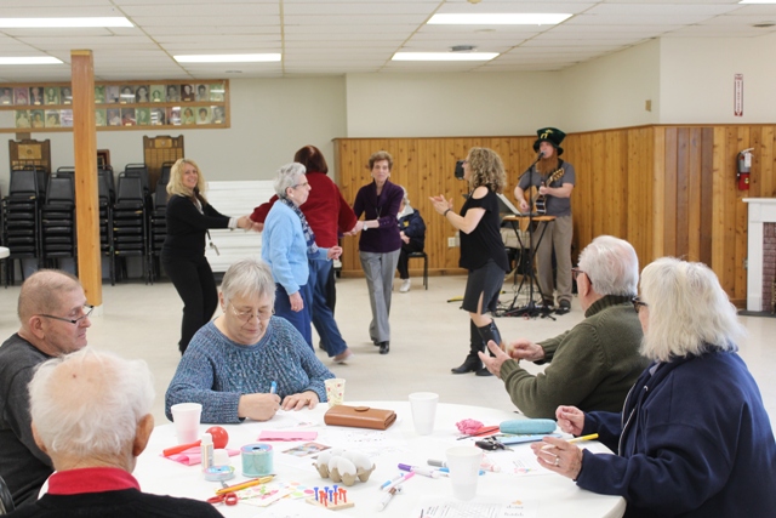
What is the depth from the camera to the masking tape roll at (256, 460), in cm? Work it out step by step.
Edge pixels: (256, 442), (256, 477)
Real size parallel to the image plane: about 9.3 cm
Size in pixels = 477 - 442 = 35 px
Focal length: about 870 px
Depth = focal length * real size / size in pixels = 870 * 9.3 / 35 = 231.2 cm
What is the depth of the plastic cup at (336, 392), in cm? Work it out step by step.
Edge pixels: (334, 378), (334, 405)
Real size parallel to the image plane: about 9.5 cm
Size in pixels = 405 - 378 = 27 px
Depth = focal length * real size / size in pixels = 870 * 9.5 / 27 = 306.1 cm
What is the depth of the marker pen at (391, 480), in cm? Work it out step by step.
Edge pixels: (379, 489), (404, 473)
Real size parallel to the image plane: about 7.3 cm
Size in pixels = sqrt((404 - 379)^2 + (489 - 473)^2) = 30 px
Depth = focal length * real size / size in pixels = 870 * 7.3 / 30 = 211.7 cm
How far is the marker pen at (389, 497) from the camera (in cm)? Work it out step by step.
Edge pixels: (399, 485), (377, 510)
Real size parallel to the image plane: about 8.2 cm
Size in pixels = sqrt((399 - 377)^2 + (510 - 485)^2) = 33 px
Depth = focal length * real size / size in pixels = 870 * 8.2 / 33 = 216.2 cm
